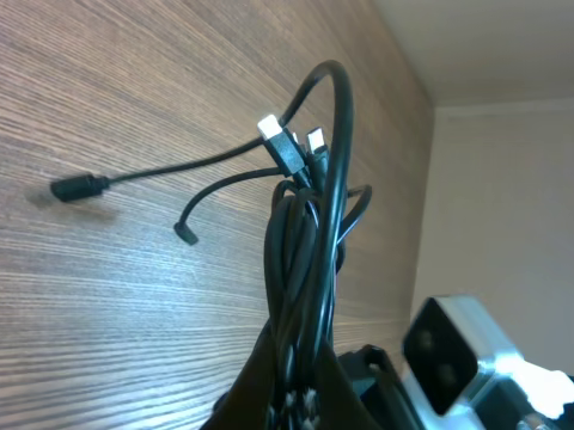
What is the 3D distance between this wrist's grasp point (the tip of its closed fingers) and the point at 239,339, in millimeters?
333

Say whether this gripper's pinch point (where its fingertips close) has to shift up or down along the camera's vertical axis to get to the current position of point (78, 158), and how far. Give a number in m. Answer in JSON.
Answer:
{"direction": "up", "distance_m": 0.072}

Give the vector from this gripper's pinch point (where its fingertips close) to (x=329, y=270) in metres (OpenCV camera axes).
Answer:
(0.008, -0.022, -0.009)

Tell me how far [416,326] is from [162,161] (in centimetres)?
23.1

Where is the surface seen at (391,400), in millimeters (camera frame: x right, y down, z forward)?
(51, 91, 187)

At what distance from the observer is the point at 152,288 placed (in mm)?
318

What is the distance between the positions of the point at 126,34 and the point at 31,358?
23.3 cm

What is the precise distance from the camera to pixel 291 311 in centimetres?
9.0

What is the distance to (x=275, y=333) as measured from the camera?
0.088 metres

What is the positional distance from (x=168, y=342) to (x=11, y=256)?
145mm

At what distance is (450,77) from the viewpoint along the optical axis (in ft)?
2.609

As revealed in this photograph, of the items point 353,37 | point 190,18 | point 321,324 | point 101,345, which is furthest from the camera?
point 353,37

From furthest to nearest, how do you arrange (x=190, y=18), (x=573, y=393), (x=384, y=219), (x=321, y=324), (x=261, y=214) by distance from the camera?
(x=384, y=219) → (x=261, y=214) → (x=190, y=18) → (x=573, y=393) → (x=321, y=324)

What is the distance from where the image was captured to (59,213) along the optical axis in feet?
0.842

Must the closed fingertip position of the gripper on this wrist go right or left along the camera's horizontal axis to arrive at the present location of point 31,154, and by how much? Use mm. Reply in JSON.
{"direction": "left", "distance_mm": 159}

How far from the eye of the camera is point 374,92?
637 millimetres

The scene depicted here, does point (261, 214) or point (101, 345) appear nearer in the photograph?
point (101, 345)

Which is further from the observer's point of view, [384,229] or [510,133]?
[510,133]

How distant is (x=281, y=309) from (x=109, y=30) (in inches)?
10.58

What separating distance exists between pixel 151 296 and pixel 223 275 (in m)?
0.081

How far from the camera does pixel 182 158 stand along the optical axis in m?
0.334

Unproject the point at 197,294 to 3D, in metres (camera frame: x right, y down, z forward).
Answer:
(-0.082, 0.073, 0.358)

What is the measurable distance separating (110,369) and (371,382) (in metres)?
0.204

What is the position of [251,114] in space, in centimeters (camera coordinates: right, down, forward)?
(-3.6, -10.4, 40.1)

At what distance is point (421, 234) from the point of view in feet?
2.931

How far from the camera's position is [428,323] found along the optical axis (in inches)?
7.12
